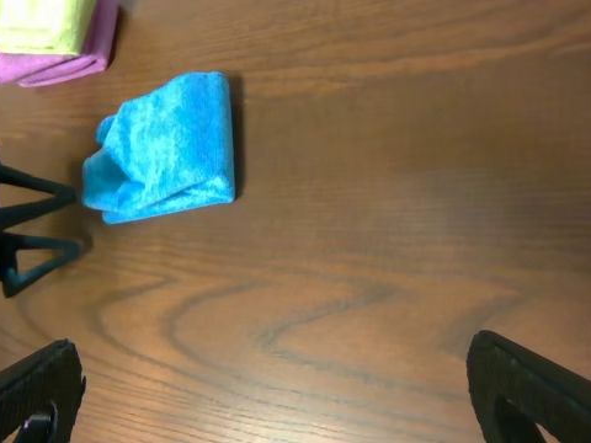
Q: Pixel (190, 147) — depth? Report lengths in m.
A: About 0.349 m
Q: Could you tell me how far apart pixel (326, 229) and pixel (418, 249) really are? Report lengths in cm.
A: About 7.1 cm
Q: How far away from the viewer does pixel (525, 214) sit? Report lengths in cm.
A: About 27.8 cm
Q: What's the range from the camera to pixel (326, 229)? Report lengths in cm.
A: About 32.4 cm
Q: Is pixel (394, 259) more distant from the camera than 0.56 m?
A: No
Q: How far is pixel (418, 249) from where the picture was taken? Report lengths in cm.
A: About 29.5 cm
